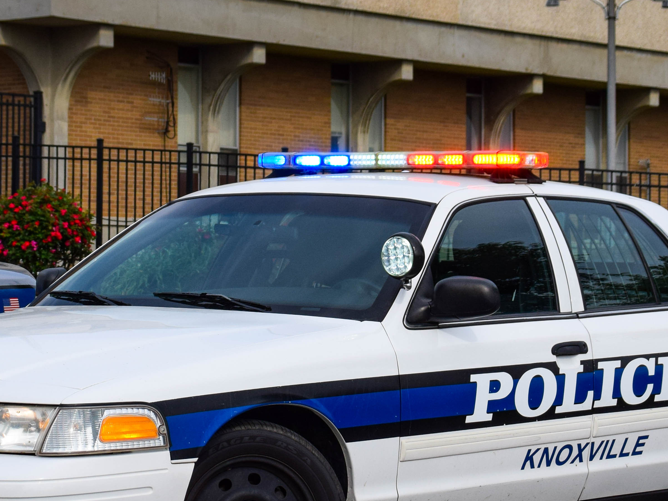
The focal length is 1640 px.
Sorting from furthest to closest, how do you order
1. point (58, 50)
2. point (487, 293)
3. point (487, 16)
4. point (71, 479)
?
point (487, 16) → point (58, 50) → point (487, 293) → point (71, 479)

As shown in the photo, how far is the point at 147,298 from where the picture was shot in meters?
6.35

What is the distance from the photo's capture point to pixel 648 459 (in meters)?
6.90

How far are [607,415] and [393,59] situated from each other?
23.4m

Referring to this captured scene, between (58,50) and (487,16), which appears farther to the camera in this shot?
(487,16)

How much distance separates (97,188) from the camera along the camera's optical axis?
1926cm

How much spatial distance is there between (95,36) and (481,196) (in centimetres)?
1963

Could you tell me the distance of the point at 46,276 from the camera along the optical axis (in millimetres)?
7054

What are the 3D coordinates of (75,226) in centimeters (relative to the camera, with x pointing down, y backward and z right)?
(-26, -1755, -278)

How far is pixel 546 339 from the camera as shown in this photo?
6.49 meters

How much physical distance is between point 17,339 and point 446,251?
5.75 ft

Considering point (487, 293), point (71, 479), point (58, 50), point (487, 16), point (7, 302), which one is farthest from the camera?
point (487, 16)

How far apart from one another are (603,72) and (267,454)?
93.2 feet

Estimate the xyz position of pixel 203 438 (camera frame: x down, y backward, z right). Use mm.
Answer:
(604, -5243, -421)

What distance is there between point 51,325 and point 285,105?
79.5ft

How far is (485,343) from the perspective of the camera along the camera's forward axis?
6244mm

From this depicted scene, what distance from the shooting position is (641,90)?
33984 mm

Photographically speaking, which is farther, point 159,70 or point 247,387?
point 159,70

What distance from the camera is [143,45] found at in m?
27.6

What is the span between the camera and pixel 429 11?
30181 millimetres

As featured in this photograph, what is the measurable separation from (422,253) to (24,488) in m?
1.81

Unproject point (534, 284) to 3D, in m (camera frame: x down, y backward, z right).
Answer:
(0.14, -6.65, 0.81)

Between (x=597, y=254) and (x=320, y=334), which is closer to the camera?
(x=320, y=334)
